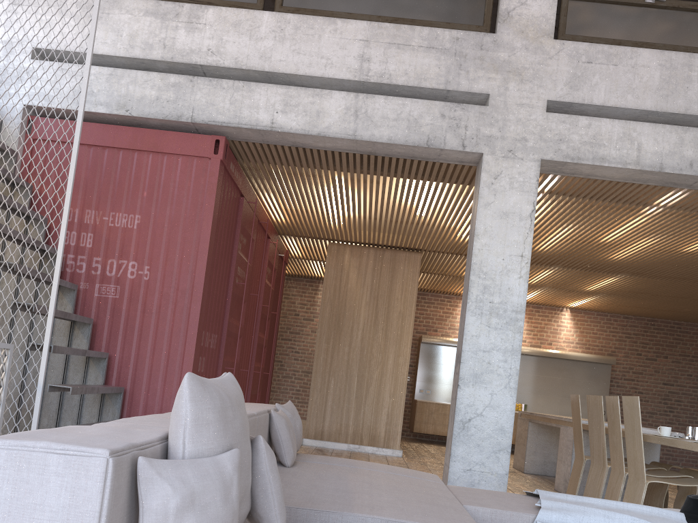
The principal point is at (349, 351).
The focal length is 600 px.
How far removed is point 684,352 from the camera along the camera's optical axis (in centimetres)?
1311

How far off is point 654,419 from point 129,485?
13696 mm

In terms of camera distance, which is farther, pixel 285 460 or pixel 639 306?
pixel 639 306

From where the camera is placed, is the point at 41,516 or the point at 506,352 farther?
the point at 506,352

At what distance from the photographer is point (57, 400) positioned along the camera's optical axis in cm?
545

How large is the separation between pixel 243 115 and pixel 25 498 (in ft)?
16.1

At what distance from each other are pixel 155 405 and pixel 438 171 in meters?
3.75

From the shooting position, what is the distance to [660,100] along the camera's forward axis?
5.45 m

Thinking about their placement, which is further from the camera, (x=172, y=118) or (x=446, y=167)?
(x=446, y=167)

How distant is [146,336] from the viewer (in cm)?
557

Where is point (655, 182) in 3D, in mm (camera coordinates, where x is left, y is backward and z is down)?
(-2902, -5662, -1605)

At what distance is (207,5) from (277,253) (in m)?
4.05

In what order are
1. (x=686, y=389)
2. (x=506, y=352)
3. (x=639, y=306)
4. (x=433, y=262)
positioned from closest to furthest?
1. (x=506, y=352)
2. (x=433, y=262)
3. (x=639, y=306)
4. (x=686, y=389)

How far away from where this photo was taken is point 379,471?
3878 mm

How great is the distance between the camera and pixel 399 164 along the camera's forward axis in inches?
236

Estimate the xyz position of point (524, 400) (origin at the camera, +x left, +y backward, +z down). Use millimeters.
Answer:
(-3732, -12711, 1049)

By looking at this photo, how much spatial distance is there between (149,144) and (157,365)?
210 cm

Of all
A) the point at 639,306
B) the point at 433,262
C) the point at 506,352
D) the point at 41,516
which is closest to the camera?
the point at 41,516

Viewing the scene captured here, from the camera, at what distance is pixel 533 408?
12.7 m

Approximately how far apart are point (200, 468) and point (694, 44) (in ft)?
20.5

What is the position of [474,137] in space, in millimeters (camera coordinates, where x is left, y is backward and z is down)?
(-1152, -5475, -1964)

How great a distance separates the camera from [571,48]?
550 cm

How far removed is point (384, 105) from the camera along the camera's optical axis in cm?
552
